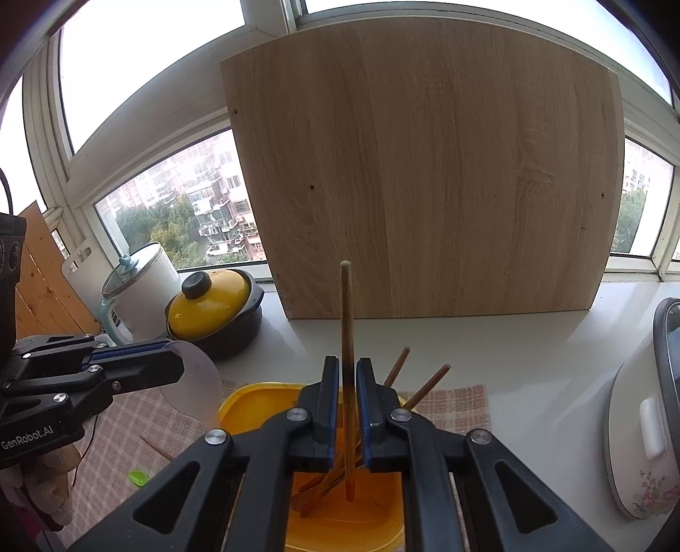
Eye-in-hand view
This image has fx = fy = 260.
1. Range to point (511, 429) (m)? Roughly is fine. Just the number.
0.23
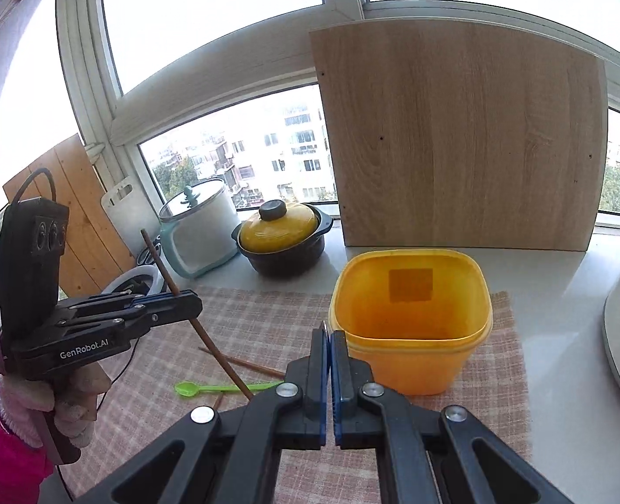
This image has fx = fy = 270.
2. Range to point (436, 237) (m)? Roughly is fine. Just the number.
0.47
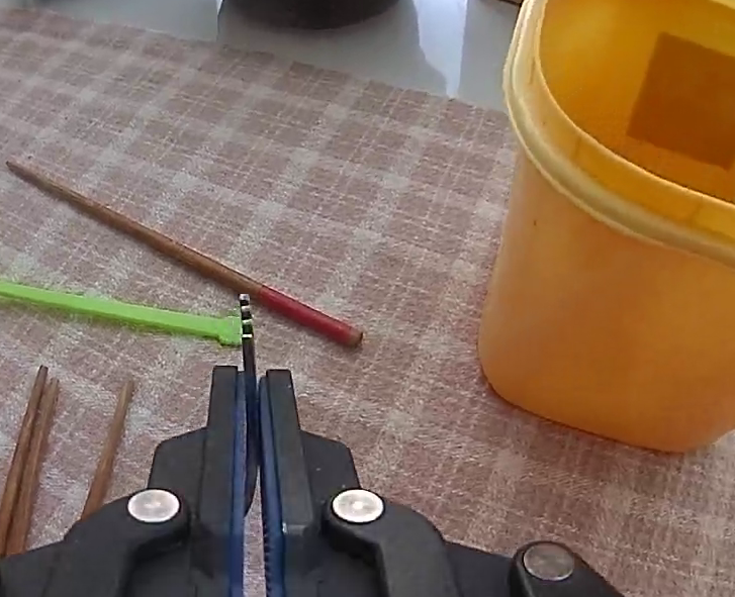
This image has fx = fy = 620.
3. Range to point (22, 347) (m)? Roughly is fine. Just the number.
0.25
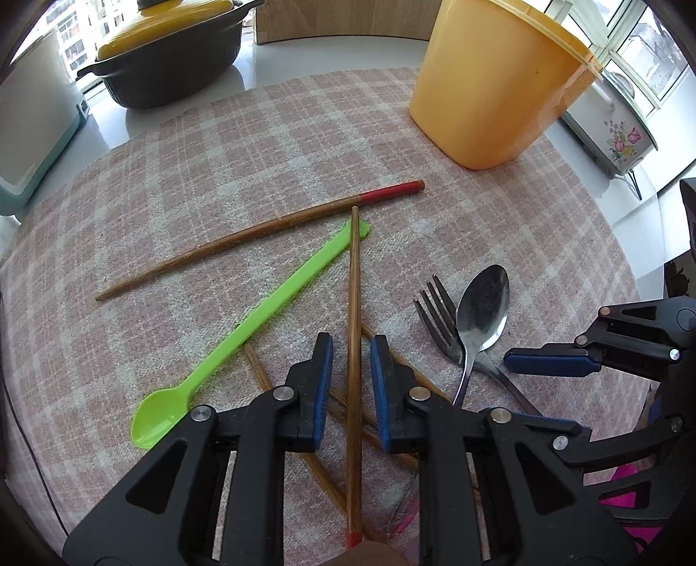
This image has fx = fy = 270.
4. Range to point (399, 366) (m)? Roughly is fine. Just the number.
0.09
